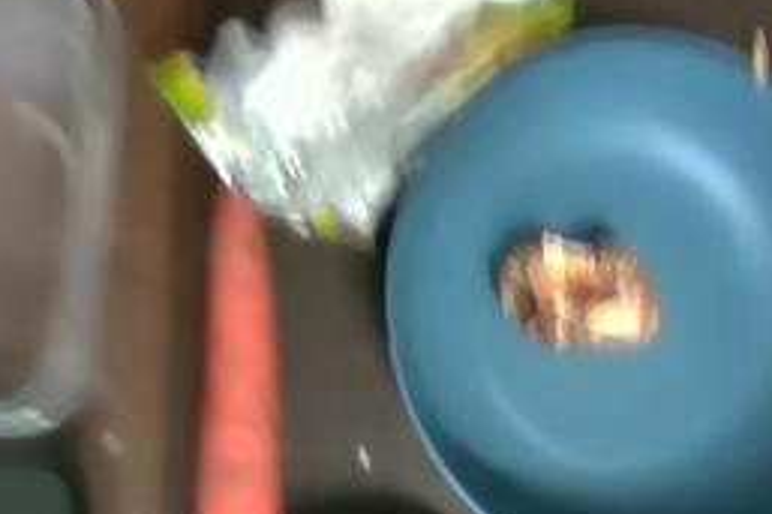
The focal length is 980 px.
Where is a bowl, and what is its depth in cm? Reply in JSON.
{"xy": [656, 458], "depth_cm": 39.5}
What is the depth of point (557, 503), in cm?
37.3
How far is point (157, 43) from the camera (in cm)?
37.1
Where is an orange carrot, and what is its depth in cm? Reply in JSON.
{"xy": [241, 458], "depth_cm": 33.1}
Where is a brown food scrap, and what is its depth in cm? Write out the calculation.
Position in the image: (575, 287)
Opposite edges: (500, 292), (650, 286)
Size in the image = sqrt((650 - 500)^2 + (292 - 286)^2) = 150 px
True size: about 5.7 cm
Depth = focal length * true size / size in the image = 980 * 5.7 / 150 = 37.2 cm
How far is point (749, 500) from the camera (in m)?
0.380
